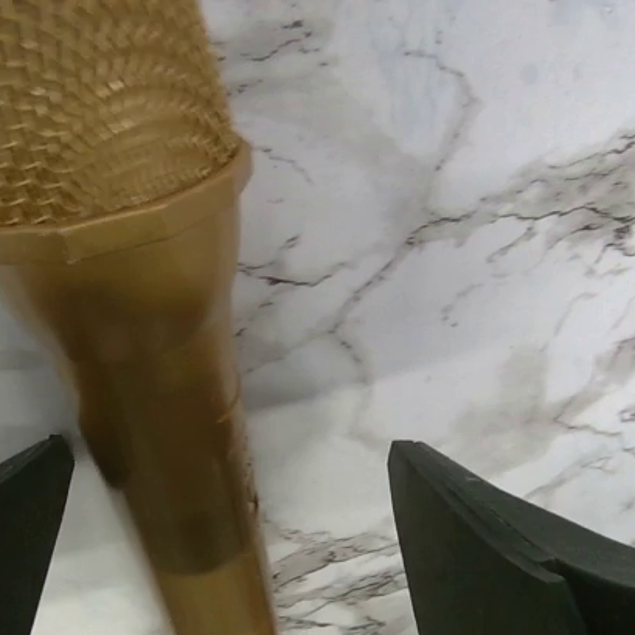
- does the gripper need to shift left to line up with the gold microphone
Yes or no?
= Yes
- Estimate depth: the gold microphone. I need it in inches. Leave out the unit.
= 3.1
